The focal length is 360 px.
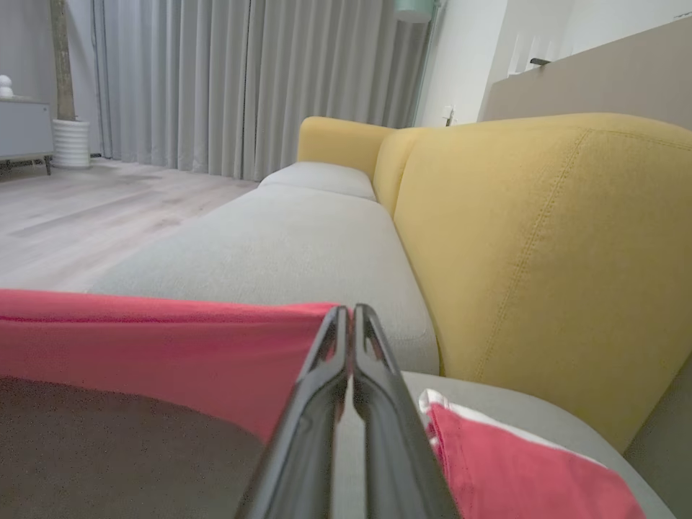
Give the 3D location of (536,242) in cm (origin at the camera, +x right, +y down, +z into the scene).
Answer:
(22.9, -2.0, 42.7)

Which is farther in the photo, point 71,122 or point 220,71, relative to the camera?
point 220,71

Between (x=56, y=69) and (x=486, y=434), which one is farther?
(x=56, y=69)

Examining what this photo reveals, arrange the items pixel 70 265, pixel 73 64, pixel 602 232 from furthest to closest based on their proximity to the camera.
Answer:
pixel 73 64 > pixel 70 265 > pixel 602 232

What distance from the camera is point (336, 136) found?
2.61m

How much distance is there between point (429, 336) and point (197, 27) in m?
3.65

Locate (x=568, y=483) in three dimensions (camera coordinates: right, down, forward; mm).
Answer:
(143, 143, 212)

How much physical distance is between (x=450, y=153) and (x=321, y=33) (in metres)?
2.92

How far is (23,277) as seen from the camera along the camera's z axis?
1.14 m

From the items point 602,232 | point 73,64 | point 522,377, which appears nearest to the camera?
point 602,232

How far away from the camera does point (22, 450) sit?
204 mm

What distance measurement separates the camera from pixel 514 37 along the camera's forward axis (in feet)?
4.83

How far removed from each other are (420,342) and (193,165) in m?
3.53

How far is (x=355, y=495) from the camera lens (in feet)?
0.71

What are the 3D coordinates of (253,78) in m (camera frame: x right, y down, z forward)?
(-0.825, -1.604, 3.278)

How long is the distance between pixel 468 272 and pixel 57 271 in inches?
54.34

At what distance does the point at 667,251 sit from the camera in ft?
1.31

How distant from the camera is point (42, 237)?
4.866ft

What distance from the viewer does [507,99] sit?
53.17 inches

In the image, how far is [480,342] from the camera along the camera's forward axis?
489 mm

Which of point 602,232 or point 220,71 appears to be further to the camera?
point 220,71

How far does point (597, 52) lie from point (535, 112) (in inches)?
10.10

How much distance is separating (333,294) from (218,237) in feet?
0.94
